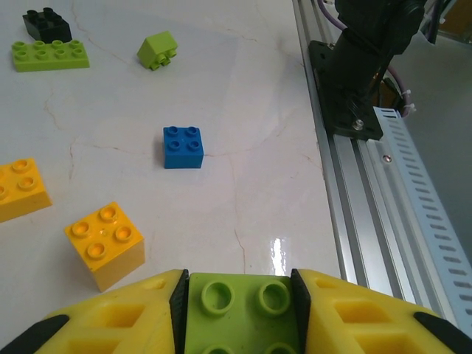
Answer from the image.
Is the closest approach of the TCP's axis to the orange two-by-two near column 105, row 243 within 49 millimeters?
no
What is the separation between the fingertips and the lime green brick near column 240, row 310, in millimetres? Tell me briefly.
approx 14 millimeters
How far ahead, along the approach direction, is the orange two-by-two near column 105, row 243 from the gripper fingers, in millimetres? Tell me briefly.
About 58 millimeters, forward only.
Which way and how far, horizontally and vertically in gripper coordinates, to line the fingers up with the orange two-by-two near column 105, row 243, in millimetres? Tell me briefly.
Move 74 millimeters left and 31 millimeters down.
